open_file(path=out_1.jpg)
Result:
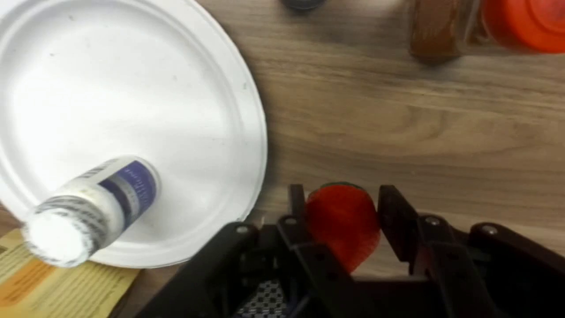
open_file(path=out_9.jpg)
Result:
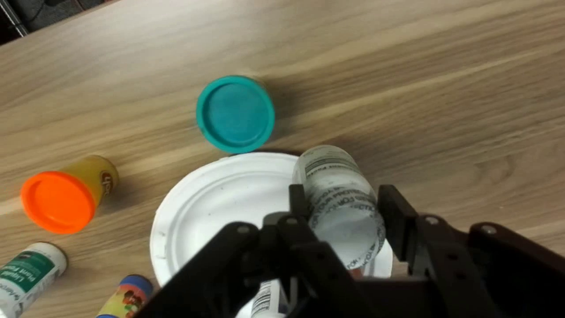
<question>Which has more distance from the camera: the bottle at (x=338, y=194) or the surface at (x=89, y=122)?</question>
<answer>The surface at (x=89, y=122), by depth.</answer>
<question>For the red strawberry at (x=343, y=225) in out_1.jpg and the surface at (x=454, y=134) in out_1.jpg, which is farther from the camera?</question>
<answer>My answer is the surface at (x=454, y=134) in out_1.jpg.</answer>
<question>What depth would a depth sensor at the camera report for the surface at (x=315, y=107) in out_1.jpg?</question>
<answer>Looks like 23.0 centimetres.</answer>
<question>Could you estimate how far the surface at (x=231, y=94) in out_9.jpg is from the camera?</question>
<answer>The surface at (x=231, y=94) in out_9.jpg sits about 20.5 centimetres away.</answer>
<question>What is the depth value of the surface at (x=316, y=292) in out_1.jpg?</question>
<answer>Roughly 8.2 centimetres from the viewpoint.</answer>
